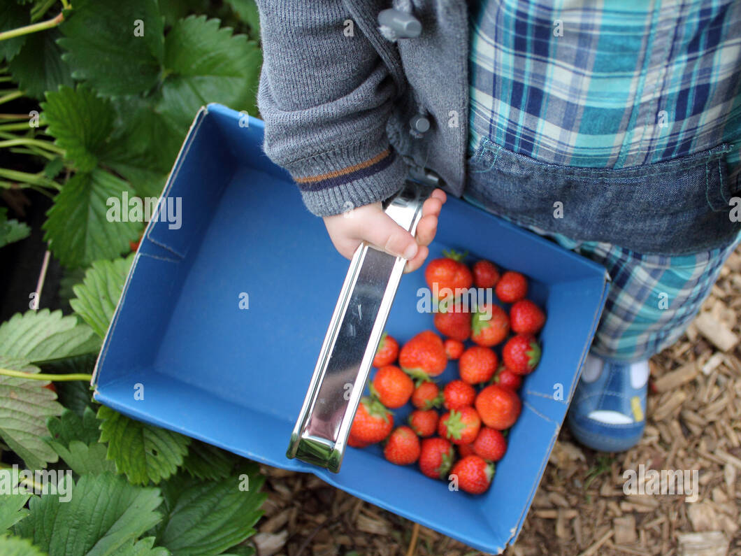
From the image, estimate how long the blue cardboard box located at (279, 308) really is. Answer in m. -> It's about 0.346 m long.
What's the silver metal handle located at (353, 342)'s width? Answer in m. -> Something like 0.030 m.
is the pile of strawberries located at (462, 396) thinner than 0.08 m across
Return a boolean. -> false
